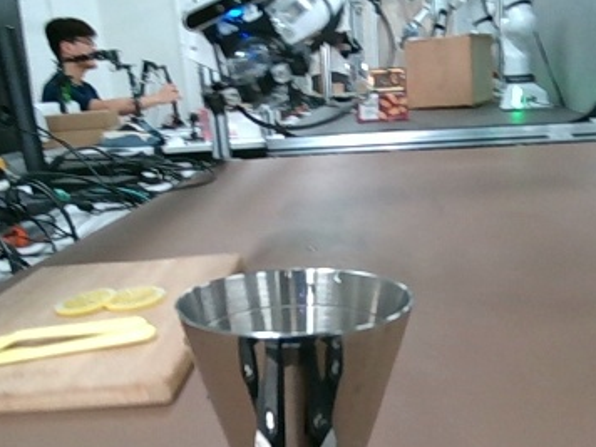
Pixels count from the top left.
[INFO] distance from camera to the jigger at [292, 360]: 0.11 metres.
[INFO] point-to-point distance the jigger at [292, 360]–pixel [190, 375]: 0.40 metres.
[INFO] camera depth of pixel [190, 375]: 0.49 metres.
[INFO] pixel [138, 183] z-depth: 1.50 metres.
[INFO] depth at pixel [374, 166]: 1.51 metres.
